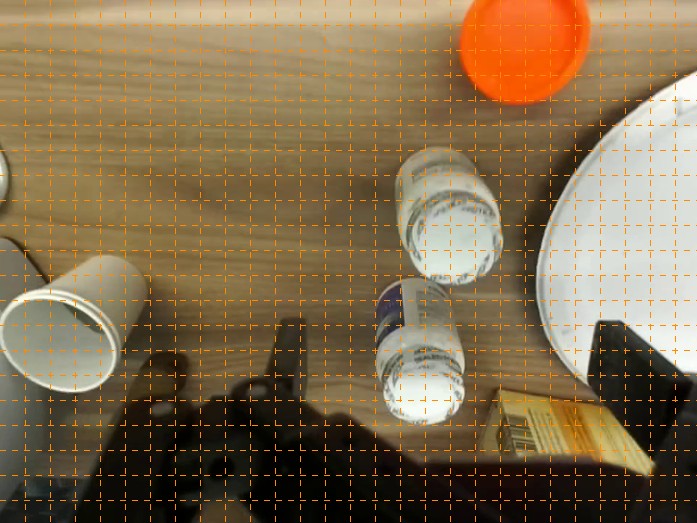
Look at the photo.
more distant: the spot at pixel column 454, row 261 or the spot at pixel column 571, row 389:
The spot at pixel column 571, row 389.
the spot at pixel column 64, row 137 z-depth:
29.9 centimeters.
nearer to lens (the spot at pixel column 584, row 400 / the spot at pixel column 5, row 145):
The spot at pixel column 5, row 145.
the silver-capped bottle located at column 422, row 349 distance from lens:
25.7 centimeters.
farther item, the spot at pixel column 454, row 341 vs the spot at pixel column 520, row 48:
The spot at pixel column 454, row 341.
